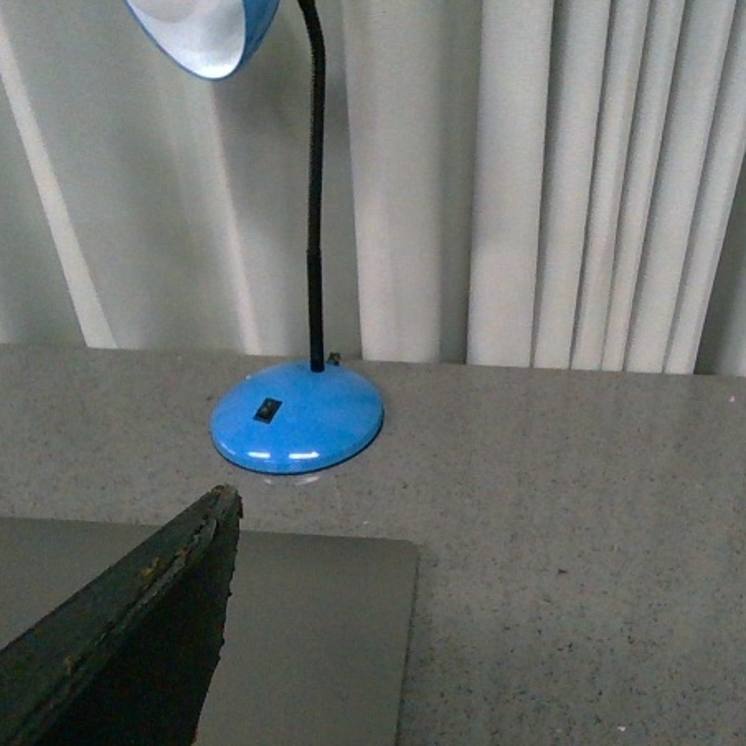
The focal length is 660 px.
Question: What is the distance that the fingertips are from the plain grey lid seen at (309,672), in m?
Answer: 0.30

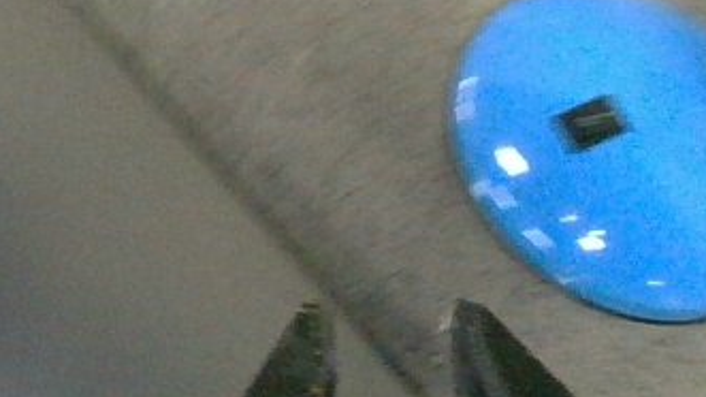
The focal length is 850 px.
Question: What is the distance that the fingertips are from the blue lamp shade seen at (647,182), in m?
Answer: 0.21

